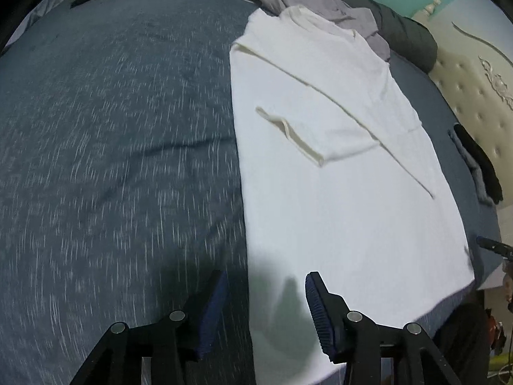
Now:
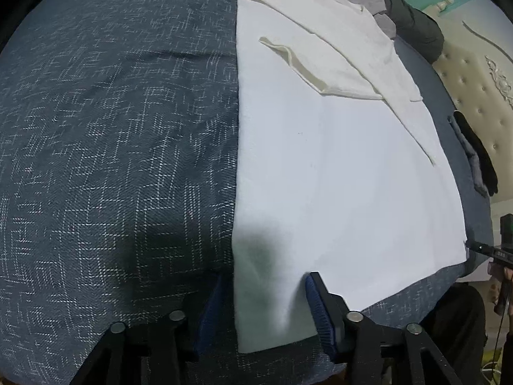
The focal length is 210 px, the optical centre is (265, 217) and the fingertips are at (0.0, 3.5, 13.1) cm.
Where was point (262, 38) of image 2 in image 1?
[258, 108]
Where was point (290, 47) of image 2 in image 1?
[285, 118]
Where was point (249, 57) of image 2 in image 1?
[247, 138]
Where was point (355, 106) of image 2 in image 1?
[352, 164]
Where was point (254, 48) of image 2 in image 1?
[251, 122]
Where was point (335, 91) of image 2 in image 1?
[332, 157]
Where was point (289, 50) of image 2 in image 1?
[285, 122]
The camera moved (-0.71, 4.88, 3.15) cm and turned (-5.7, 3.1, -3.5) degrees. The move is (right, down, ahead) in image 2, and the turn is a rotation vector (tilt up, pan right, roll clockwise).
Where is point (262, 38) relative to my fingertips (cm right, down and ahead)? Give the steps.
In image 1: (258, 108)
Lens distortion: too large to triangulate
Depth ~ 15.8 cm
Right of the camera ~ -0.2 cm
Down from the camera ~ -18.5 cm
From the fingertips = (right, down, depth) - fingertips = (-0.2, -18.5, 15.8) - (0.0, 3.5, 13.1) = (-0.2, -22.0, 2.7) cm
Between the fingers? no
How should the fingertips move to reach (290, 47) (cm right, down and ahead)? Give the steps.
In image 1: (285, 118)
Lens distortion: too large to triangulate
Depth ~ 17.1 cm
Right of the camera ~ 2.7 cm
Down from the camera ~ -18.5 cm
From the fingertips = (right, down, depth) - fingertips = (2.7, -18.5, 17.1) - (0.0, 3.5, 13.1) = (2.7, -22.0, 4.0) cm
Between the fingers? no
